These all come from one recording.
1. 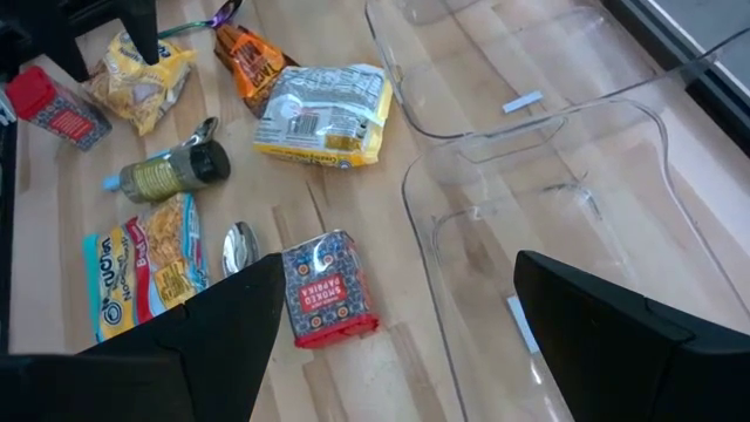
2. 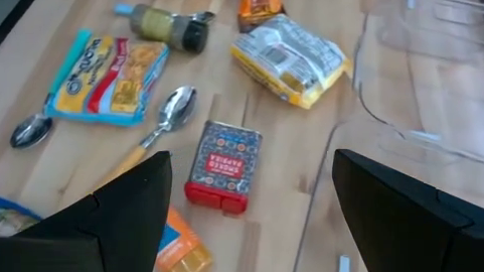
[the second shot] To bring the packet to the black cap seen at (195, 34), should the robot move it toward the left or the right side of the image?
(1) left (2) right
1
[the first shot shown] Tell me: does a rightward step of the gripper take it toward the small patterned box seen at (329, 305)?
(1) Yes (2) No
2
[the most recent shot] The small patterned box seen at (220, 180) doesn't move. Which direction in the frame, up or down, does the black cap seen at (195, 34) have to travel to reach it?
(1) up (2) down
2
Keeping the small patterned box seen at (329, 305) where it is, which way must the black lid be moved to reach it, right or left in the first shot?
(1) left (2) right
2
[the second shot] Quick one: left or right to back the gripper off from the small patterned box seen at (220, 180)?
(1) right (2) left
1
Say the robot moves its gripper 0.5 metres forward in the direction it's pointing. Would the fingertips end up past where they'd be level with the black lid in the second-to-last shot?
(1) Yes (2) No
1
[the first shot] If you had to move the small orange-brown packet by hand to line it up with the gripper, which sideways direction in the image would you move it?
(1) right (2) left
1
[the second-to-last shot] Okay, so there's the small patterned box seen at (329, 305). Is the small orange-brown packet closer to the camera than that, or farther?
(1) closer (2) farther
2
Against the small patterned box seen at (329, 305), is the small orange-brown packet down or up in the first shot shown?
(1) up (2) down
1
